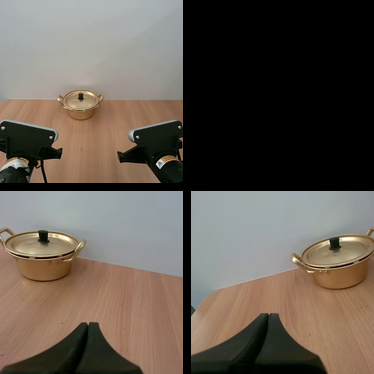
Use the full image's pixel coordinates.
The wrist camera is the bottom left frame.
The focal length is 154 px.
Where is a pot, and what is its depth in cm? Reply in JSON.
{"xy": [42, 260], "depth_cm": 31.4}
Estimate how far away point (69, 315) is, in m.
0.291
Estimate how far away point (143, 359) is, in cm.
23.4
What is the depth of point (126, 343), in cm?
25.4
